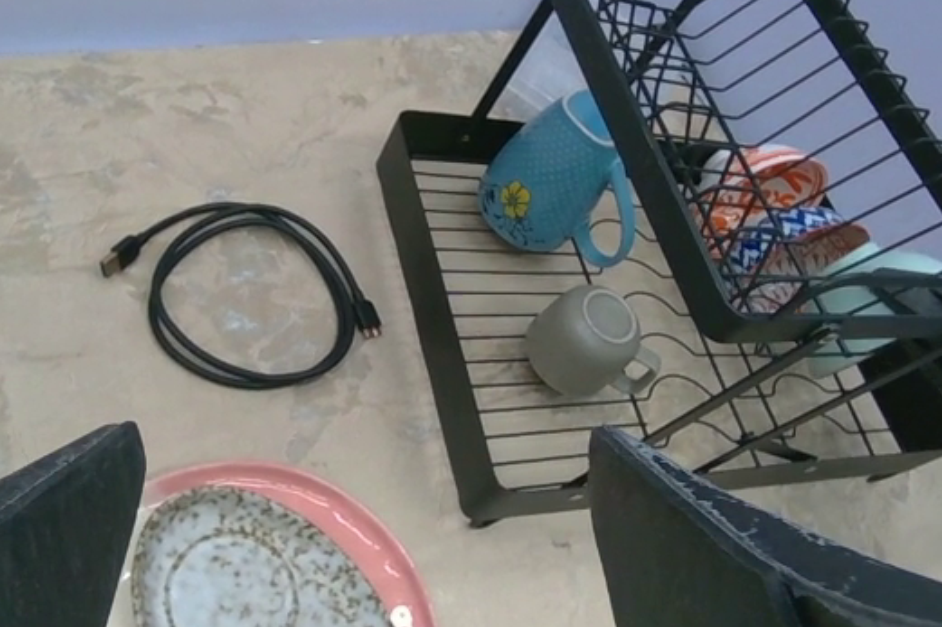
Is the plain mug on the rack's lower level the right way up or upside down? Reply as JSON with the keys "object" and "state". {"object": "plain mug", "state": "upside down"}
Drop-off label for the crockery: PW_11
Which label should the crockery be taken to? PW_11
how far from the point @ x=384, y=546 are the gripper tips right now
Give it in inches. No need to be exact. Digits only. 12
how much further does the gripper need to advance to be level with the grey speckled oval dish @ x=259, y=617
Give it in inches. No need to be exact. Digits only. 3
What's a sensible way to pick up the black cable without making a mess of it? Grip the bundled loop as a whole and lift gently, so the coil stays together and the plugs aren't yanked.
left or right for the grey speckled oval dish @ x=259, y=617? left
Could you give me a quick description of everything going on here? A black two-level wire dish rack stands on a mottled beige surface, holding mugs below and patterned bowls above. Beside it are a looped cable and some plates, with two dark gripper jaws reaching in from the bottom. A pale bluish wall is behind it all.
